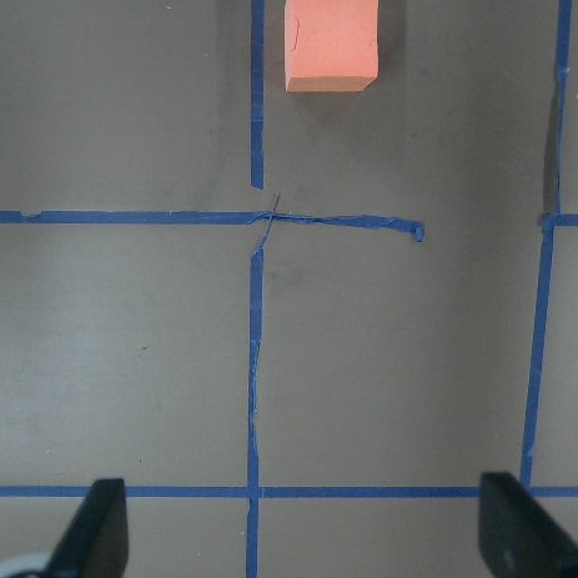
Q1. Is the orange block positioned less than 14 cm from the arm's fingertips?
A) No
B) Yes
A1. A

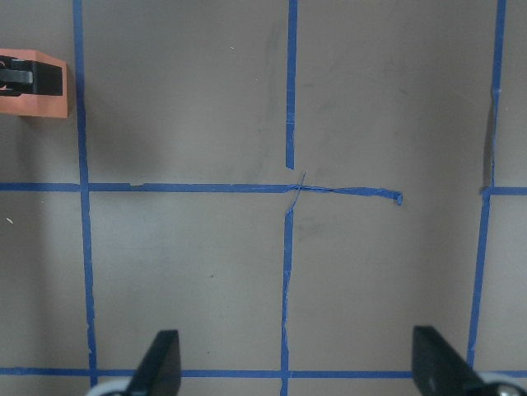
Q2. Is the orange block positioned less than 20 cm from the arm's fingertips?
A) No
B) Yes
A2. A

